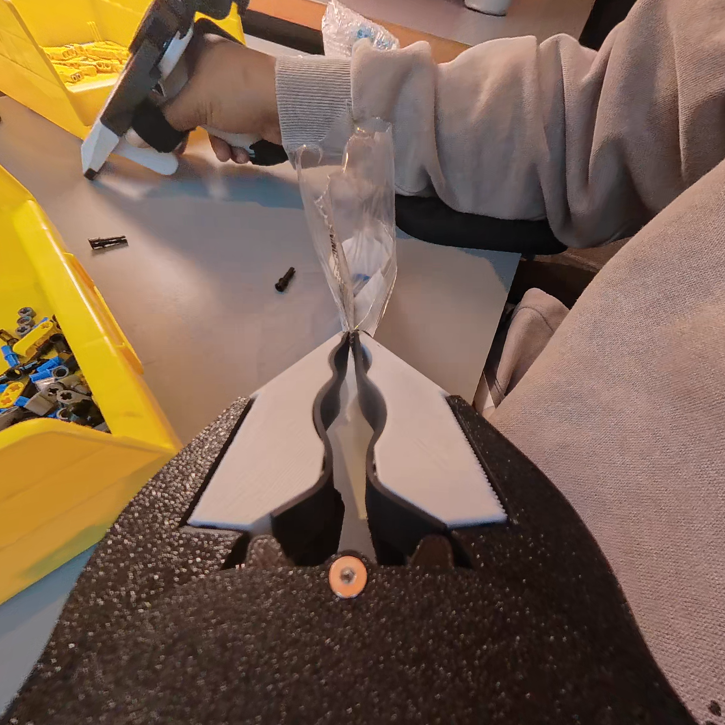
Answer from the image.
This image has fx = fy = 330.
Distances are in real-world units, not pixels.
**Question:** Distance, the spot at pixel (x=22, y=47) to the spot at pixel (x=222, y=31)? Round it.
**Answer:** Around 17 cm, point to point.

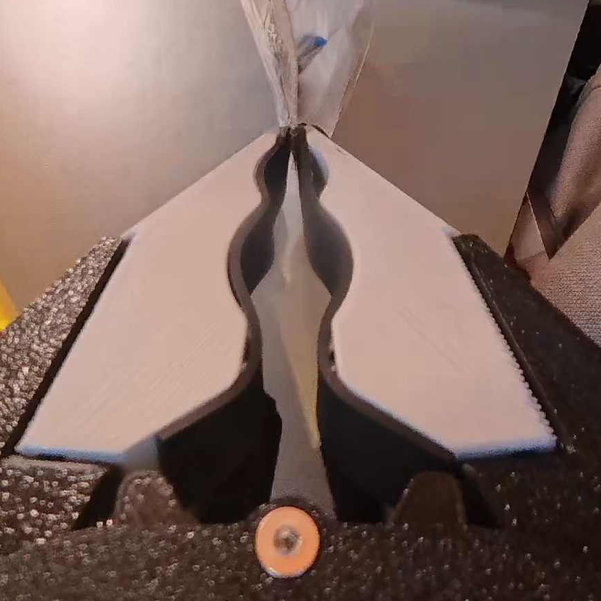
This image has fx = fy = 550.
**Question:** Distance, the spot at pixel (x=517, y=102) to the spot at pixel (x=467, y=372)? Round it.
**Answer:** Around 21 cm, point to point.

